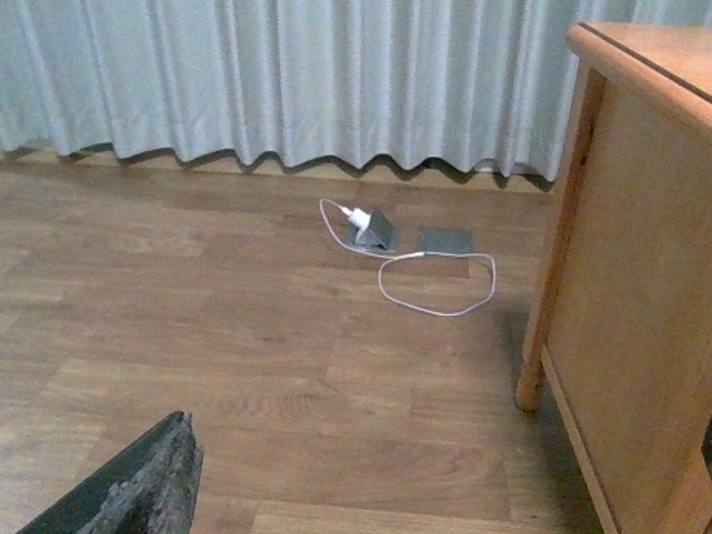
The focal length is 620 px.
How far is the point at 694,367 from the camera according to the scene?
1.319 ft

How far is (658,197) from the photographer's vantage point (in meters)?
0.48

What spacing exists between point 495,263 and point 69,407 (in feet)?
2.87

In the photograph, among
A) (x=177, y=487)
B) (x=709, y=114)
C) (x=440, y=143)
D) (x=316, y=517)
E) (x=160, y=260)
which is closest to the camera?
(x=177, y=487)

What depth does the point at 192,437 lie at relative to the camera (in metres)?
0.10

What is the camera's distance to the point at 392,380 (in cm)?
98.4

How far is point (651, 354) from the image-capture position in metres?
0.48

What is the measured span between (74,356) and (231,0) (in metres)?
0.95

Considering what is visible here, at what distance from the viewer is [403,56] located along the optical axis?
5.245 feet

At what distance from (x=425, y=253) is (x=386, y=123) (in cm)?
47.2

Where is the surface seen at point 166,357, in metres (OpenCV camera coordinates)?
(-0.316, 0.153, 1.033)

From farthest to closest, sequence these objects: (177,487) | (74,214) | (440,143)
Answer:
(440,143) > (74,214) > (177,487)

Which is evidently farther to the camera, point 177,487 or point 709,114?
point 709,114

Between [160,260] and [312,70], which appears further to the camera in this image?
[312,70]

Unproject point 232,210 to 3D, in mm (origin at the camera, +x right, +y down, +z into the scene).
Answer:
(-305, -140, 1563)

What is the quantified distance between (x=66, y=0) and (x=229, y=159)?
548 millimetres

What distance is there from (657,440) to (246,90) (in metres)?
1.43

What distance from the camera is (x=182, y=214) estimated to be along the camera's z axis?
153.8cm

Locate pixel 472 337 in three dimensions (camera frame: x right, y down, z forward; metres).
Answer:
(0.210, 0.128, 1.091)

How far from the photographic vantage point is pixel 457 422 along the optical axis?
0.90 m

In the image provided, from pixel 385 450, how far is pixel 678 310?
511 mm

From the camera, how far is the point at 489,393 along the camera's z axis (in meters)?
0.96

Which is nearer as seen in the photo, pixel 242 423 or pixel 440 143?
pixel 242 423
